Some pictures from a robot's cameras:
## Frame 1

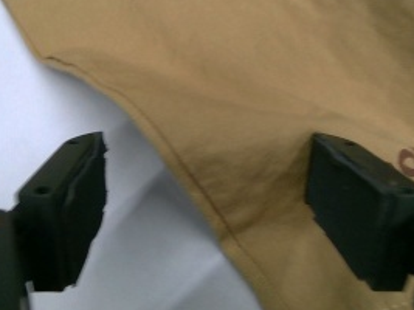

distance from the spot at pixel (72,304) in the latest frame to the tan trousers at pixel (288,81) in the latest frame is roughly 11 cm
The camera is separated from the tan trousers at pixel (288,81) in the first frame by 12 cm.
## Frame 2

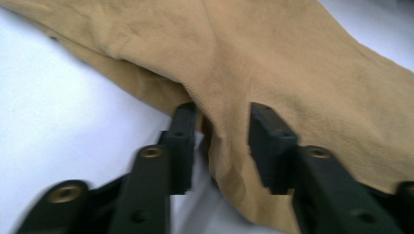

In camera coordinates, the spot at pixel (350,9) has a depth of 21 cm.
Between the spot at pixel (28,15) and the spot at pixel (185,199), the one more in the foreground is the spot at pixel (185,199).
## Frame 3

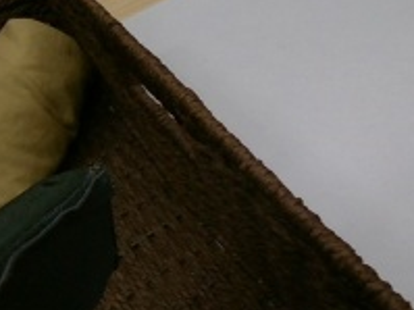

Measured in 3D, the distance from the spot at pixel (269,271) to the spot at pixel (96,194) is 14 cm.
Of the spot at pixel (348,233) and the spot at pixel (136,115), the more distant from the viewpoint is the spot at pixel (136,115).
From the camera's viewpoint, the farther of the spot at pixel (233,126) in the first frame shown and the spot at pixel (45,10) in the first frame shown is the spot at pixel (45,10) in the first frame shown.
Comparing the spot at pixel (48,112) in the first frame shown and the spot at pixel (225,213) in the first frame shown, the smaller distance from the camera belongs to the spot at pixel (225,213) in the first frame shown.
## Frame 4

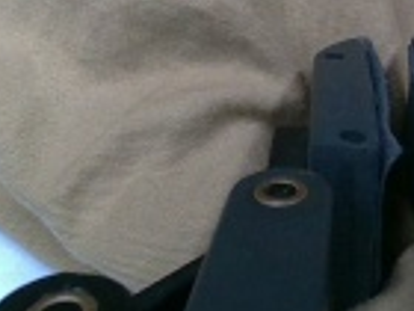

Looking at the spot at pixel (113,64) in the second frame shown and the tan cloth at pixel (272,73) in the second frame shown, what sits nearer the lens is the spot at pixel (113,64) in the second frame shown.
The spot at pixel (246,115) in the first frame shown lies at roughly 11 cm from the camera.
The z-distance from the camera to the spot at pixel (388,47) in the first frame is 13 cm.
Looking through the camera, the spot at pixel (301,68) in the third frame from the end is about 17 cm away.
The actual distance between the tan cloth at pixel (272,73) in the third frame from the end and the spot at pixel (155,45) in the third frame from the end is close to 9 cm.
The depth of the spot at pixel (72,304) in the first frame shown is 10 cm.
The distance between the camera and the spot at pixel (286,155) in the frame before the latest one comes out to 30 cm.
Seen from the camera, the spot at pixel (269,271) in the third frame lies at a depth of 21 cm.
